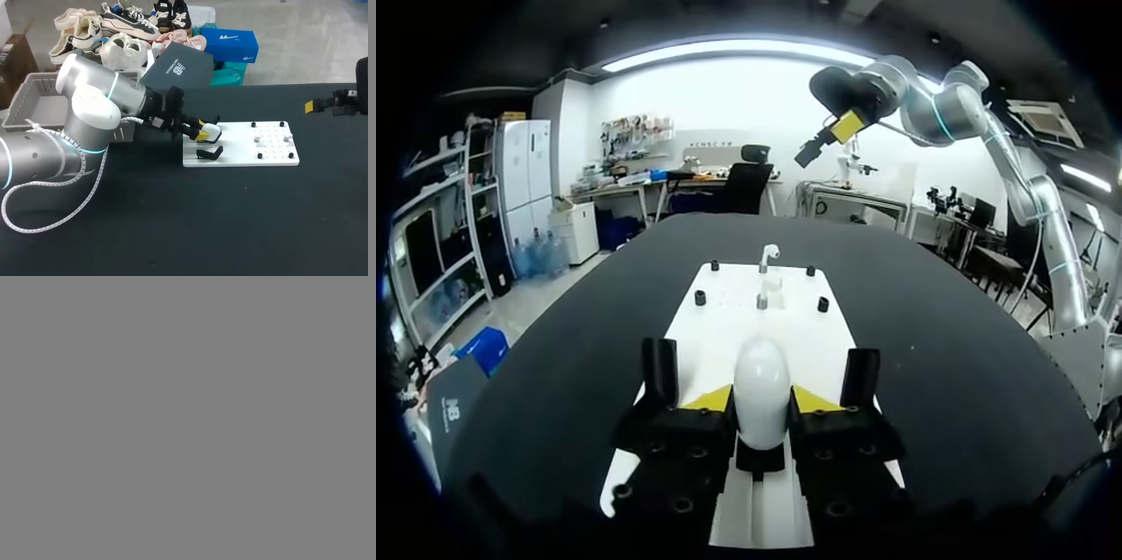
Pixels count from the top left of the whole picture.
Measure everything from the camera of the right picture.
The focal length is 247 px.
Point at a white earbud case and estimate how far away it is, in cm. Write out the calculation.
Location: (761, 371)
Endpoints: (733, 392), (789, 392)
Apparent size = 789 - 733 = 56 px
Physical size ≈ 2.5 cm
Depth = focal length · physical size / apparent size = 247 · 2.5 / 56 = 11.0 cm
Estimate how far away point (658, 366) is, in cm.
12.4
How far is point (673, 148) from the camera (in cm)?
255.4
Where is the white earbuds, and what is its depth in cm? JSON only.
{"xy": [771, 250], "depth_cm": 29.1}
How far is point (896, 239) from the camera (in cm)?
58.5
